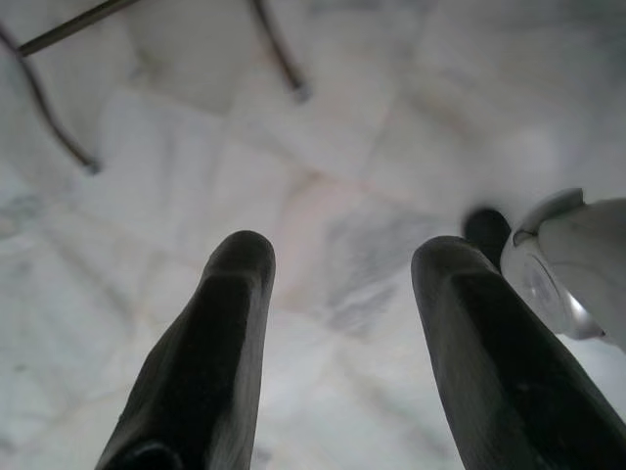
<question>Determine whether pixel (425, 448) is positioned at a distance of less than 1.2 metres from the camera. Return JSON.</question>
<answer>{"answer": true}</answer>
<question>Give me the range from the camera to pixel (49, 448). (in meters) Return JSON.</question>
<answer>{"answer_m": 0.931}</answer>
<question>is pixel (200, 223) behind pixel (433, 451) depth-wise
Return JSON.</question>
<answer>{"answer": true}</answer>
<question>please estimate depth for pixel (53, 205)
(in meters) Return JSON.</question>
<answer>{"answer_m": 0.858}</answer>
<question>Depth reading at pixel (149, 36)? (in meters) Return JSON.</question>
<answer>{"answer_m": 0.807}</answer>
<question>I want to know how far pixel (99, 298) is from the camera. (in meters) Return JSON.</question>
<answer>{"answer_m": 0.847}</answer>
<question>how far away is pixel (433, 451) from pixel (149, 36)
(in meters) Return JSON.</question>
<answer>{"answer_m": 0.926}</answer>
